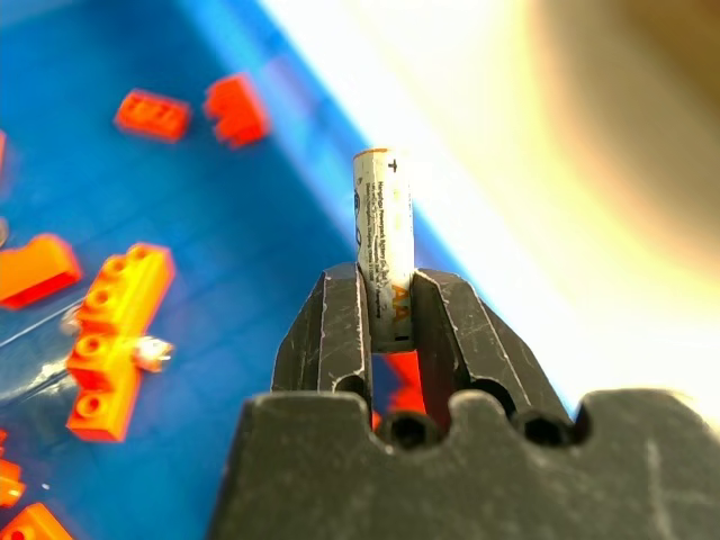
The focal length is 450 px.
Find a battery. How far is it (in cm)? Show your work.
Position in the image: (383, 241)
Endpoints: (381, 148), (389, 353)
Span in the image = √((389 − 381)² + (353 − 148)²) = 205 px
Real span ≈ 4.8 cm
Depth = focal length × real span ÷ span in the image = 450 × 4.8 ÷ 205 = 10.5 cm
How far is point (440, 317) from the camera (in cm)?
8.0
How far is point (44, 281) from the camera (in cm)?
19.2
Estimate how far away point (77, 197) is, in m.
0.218
